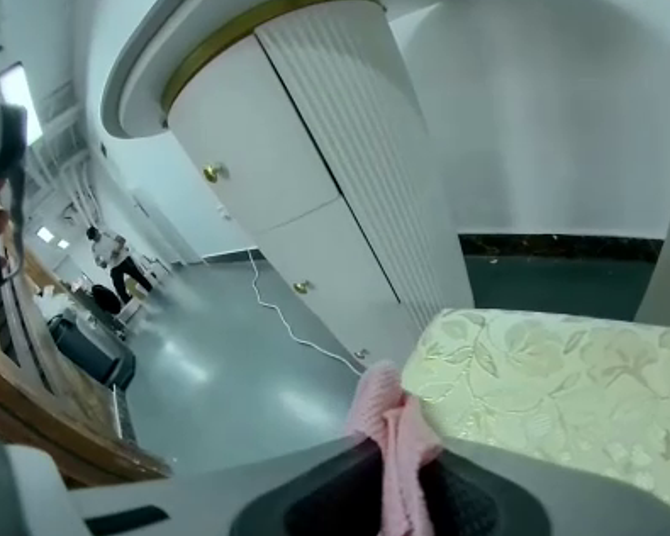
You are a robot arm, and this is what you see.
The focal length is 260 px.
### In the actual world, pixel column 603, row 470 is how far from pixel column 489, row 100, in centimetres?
~73.1 cm

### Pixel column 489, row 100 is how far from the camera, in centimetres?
~50.9 cm

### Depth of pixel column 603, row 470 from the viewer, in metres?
~0.049 m

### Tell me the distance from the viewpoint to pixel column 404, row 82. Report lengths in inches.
~13.7 in

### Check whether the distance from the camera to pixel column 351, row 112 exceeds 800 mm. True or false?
False

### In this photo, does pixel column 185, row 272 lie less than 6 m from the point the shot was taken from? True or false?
True

